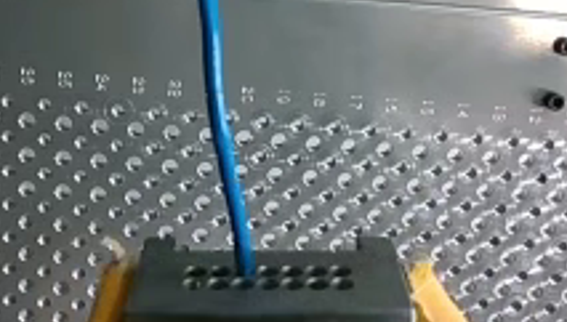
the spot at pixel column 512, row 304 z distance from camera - 48.3 centimeters.
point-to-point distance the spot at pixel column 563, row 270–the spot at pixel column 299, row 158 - 17.0 centimeters.
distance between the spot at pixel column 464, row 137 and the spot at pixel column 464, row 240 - 6.3 centimeters.
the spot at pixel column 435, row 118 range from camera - 44.8 centimeters.
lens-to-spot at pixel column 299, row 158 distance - 45.4 centimeters.
